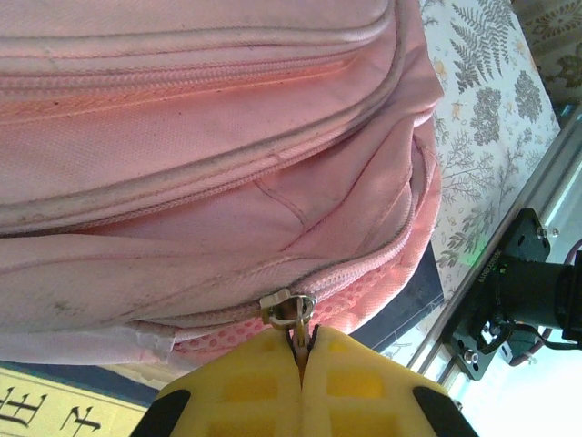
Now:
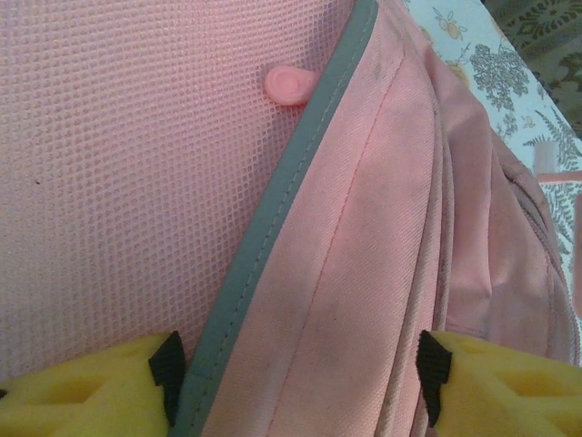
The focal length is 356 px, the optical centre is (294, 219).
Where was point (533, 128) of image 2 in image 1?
out of view
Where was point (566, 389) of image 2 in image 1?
on the gripper
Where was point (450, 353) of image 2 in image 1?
on the gripper
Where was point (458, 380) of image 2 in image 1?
on the gripper
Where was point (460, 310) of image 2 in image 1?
out of view
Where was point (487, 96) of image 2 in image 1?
out of view
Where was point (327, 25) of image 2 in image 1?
out of view
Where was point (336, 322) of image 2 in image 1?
out of view
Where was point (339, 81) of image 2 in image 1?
out of view
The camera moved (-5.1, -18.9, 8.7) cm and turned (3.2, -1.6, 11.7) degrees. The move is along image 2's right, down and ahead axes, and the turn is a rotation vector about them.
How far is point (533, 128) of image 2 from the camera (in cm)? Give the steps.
In image 1: out of view, so can't triangulate
Depth ≈ 29.7 cm
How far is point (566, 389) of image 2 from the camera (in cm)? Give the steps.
In image 1: it moves with the camera, so can't triangulate
Depth ≈ 6.3 cm
